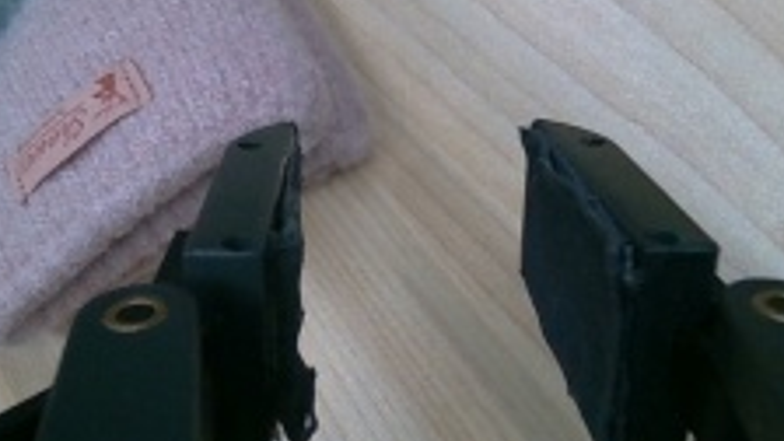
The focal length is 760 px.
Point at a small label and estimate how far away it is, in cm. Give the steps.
Position in the image: (117, 96)
Opposite edges: (12, 176), (138, 77)
Size in the image = sqrt((138 - 12)^2 + (176 - 77)^2) = 160 px
Real size ≈ 3.2 cm
Depth = focal length * real size / size in the image = 760 * 3.2 / 160 = 15.2 cm
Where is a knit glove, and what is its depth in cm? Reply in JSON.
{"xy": [145, 47], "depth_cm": 15.0}
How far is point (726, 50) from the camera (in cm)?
15.1
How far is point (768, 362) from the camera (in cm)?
6.1
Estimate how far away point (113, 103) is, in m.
0.15
